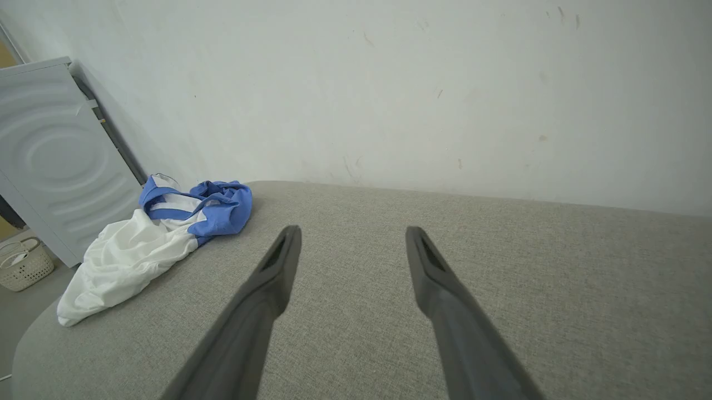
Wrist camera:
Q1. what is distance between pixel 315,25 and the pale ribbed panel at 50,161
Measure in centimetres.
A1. Between pixel 315,25 and the pale ribbed panel at 50,161, the distance is 157 cm.

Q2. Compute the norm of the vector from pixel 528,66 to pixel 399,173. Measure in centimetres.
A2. Pixel 399,173 lies at a distance from pixel 528,66 of about 29 cm.

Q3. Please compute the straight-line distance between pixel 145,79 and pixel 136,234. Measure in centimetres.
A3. The distance from pixel 145,79 to pixel 136,234 is 86 cm.

